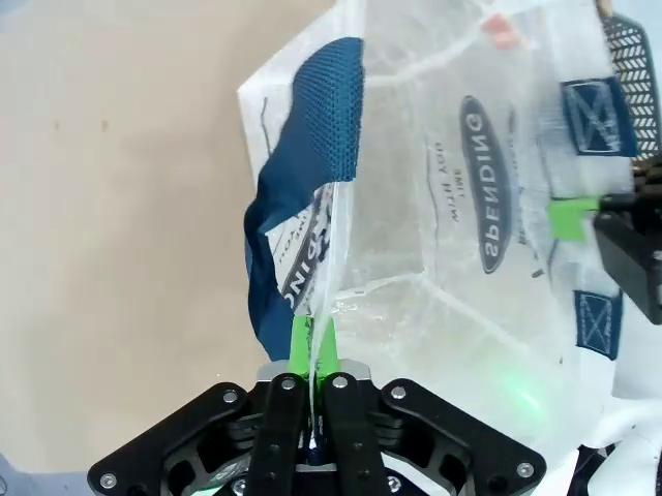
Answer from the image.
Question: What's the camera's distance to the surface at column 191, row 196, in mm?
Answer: 351 mm

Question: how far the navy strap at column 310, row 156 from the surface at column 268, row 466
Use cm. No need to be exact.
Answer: 11 cm

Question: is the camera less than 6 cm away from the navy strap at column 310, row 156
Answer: No

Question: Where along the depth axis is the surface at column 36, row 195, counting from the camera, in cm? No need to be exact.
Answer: 30 cm

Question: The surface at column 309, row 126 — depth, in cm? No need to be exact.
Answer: 13 cm

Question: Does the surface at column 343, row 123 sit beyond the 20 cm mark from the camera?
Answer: No

